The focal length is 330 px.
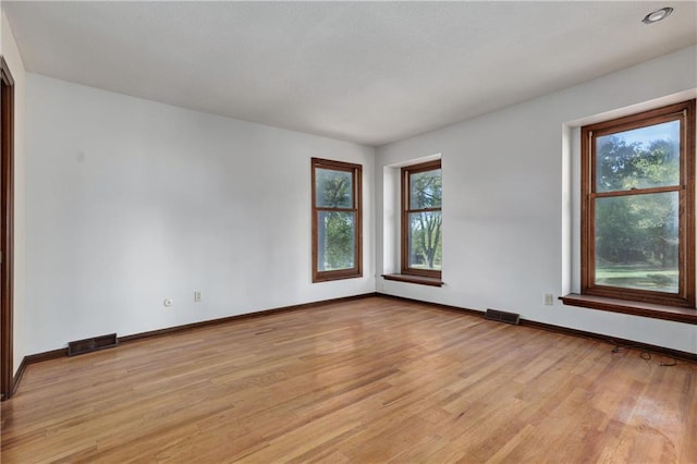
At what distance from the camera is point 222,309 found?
4.23 metres

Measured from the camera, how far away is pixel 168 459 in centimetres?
168

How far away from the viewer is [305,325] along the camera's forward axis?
4.12m

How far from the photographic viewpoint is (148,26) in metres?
2.39

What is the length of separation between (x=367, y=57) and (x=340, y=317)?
3148 millimetres

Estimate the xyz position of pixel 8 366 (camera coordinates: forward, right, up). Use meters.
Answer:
(2.33, -2.40, -0.95)

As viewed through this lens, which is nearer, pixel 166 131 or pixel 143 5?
pixel 143 5

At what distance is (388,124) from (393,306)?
8.91 ft

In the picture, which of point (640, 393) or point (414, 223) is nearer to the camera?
point (640, 393)

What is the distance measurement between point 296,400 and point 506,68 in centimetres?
335

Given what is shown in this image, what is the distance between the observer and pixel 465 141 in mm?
4617

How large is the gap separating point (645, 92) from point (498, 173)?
61.0 inches

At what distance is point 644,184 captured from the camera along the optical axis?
10.8 feet

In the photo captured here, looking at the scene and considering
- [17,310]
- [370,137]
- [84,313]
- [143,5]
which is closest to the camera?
[143,5]

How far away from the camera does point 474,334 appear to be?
12.0 ft

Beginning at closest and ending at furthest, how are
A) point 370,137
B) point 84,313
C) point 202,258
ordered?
point 84,313 → point 202,258 → point 370,137

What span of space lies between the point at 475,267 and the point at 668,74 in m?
2.69

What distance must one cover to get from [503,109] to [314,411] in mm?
4022

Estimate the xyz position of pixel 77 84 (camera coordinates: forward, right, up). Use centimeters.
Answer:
(329, -270, 147)

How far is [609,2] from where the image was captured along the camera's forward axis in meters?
2.23

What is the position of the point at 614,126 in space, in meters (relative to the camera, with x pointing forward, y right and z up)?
(3.49, 2.81, 1.11)

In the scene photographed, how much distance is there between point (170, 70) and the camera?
9.96 feet

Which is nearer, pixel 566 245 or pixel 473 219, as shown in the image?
pixel 566 245
